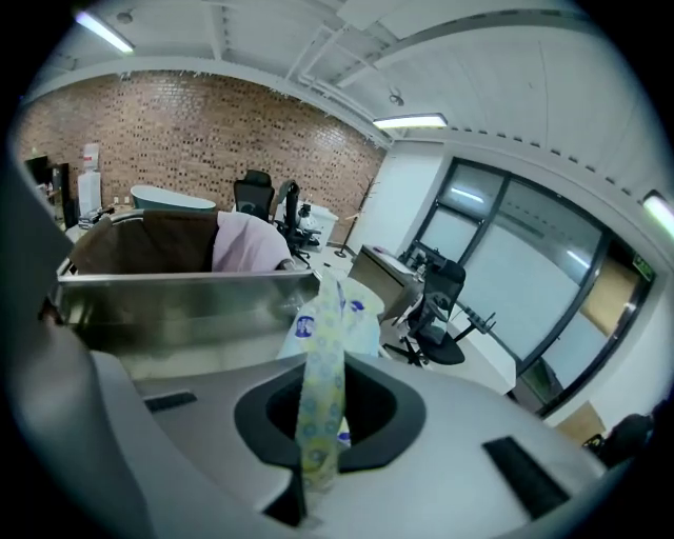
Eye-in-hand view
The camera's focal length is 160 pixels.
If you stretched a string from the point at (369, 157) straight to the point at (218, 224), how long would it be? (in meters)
3.56 metres
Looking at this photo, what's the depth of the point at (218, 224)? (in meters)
0.38 metres
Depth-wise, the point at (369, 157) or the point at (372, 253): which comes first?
the point at (372, 253)
